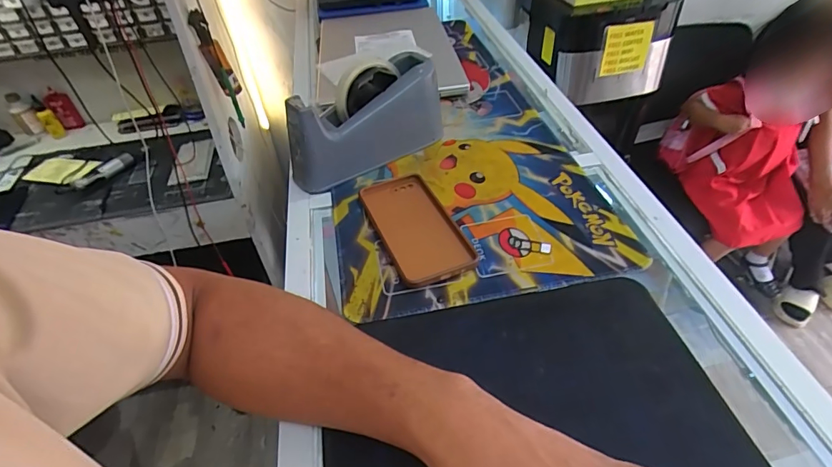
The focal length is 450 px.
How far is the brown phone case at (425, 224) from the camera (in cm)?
47.5
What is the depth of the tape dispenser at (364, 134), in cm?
54.4
